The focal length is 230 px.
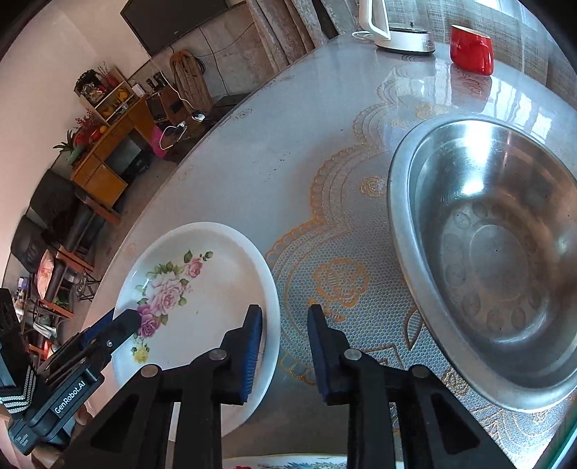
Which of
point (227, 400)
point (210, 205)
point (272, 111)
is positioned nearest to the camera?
point (227, 400)

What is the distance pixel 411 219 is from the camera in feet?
0.283

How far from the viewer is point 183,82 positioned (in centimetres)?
129.2

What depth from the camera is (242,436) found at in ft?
0.323

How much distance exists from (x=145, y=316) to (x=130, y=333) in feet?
0.069

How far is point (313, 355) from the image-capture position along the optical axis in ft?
0.278

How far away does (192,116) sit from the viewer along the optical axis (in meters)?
1.439

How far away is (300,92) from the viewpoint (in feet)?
0.934

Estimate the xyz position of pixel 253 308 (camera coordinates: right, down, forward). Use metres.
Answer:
(-0.018, 0.038, 0.112)

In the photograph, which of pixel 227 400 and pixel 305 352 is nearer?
pixel 227 400

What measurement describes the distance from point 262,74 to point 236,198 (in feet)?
4.288

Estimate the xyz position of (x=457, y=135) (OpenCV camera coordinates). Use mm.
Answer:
(110, -67, 108)

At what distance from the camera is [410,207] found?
0.091m

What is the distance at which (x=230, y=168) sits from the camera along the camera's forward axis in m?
0.232

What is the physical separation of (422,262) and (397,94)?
25.7cm

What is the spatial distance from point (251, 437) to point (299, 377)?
2.13 inches

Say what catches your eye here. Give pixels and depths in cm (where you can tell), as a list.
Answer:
- red mug (470, 48)
- table (289, 159): 20.8 cm
- white kettle (396, 26)
- steel bowl (500, 259)

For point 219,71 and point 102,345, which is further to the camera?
point 219,71
